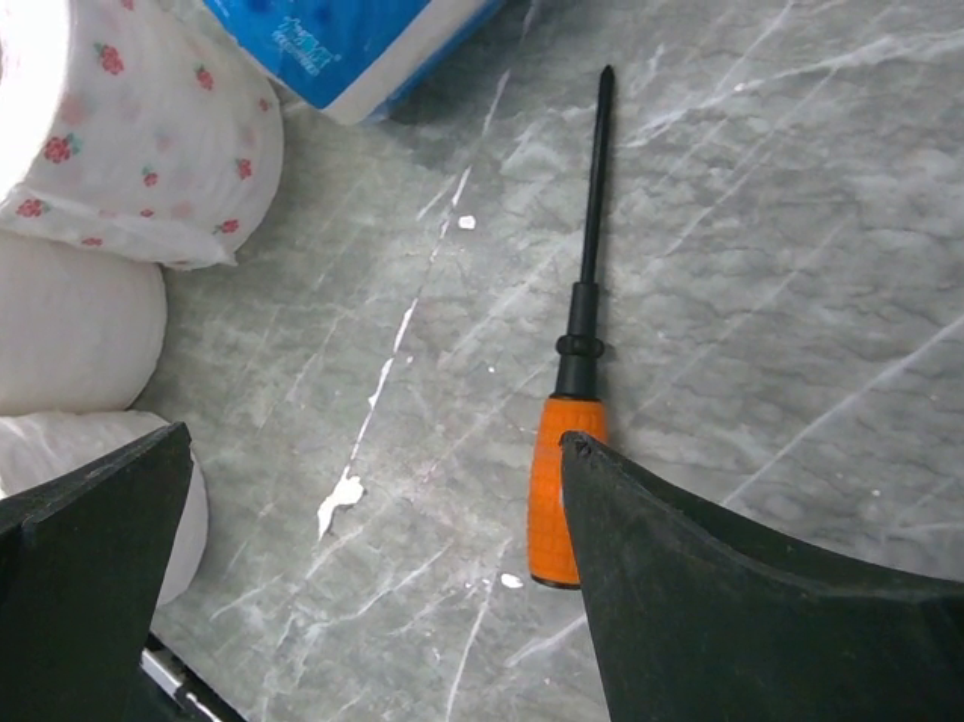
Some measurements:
[request] Along the approach axis only, how far from the fingertips to the blue-wrapped paper towel roll?
[reply] 5.2 inches
[request] How far does the arm still need to advance before the fingertips are even with the orange screwdriver?
[reply] 2.0 inches
[request] How much left-right adjustment before the fingers are lined up with the blue-wrapped paper towel roll?
[reply] left 0.4 inches
[request] By how much, and which way, is the orange screwdriver off to the side of the gripper?
[reply] right 2.6 inches
